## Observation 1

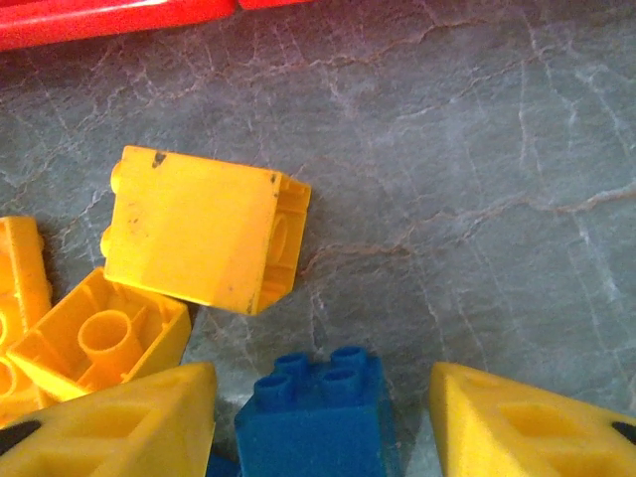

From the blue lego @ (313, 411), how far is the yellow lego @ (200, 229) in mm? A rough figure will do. 45 millimetres
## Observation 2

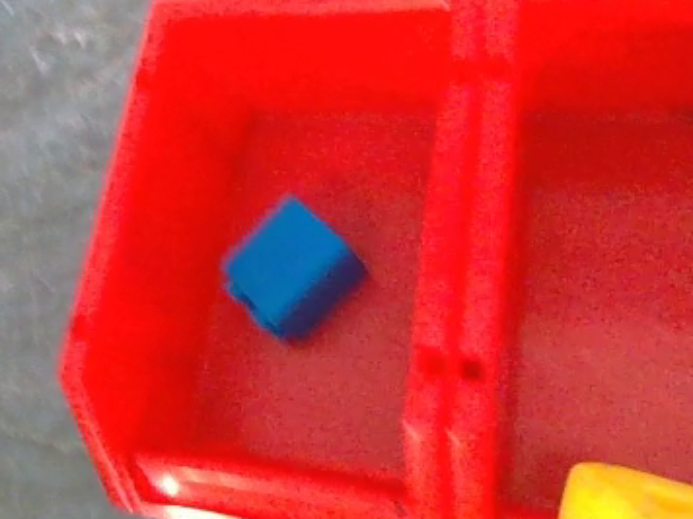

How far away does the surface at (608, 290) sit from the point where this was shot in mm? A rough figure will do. 275 millimetres
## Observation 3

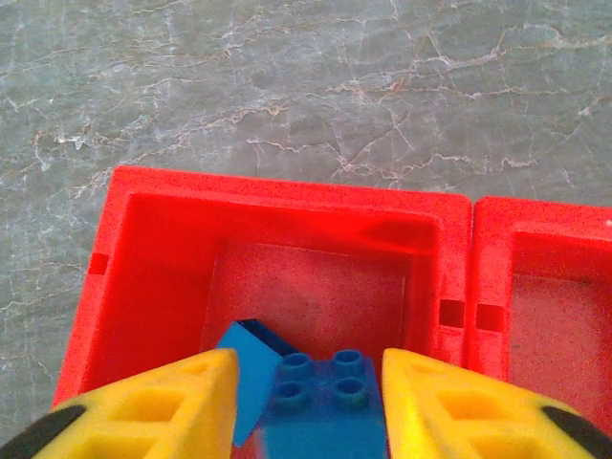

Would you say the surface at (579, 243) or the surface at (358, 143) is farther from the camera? the surface at (358, 143)
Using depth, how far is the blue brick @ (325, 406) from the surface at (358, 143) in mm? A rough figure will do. 138 millimetres
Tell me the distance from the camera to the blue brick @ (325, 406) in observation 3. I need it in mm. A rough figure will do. 105 millimetres
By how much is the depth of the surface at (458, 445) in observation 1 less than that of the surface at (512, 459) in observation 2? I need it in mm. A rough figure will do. 188 millimetres
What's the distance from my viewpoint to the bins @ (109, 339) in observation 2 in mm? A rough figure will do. 246 millimetres
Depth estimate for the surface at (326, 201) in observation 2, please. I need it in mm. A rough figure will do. 313 millimetres
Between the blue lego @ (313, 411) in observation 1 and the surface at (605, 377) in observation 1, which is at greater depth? the surface at (605, 377) in observation 1
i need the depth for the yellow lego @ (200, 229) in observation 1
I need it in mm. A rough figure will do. 85 millimetres
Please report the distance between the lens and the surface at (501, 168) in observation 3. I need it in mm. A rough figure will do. 188 millimetres
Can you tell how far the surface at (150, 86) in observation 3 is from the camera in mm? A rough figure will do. 232 millimetres
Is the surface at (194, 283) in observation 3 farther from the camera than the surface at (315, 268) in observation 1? yes
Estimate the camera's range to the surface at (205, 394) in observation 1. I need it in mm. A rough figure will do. 84 millimetres
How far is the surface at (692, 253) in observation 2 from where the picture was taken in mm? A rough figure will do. 272 millimetres
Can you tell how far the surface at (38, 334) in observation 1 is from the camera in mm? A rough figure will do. 100 millimetres
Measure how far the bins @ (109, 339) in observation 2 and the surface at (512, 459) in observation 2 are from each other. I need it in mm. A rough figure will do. 140 millimetres
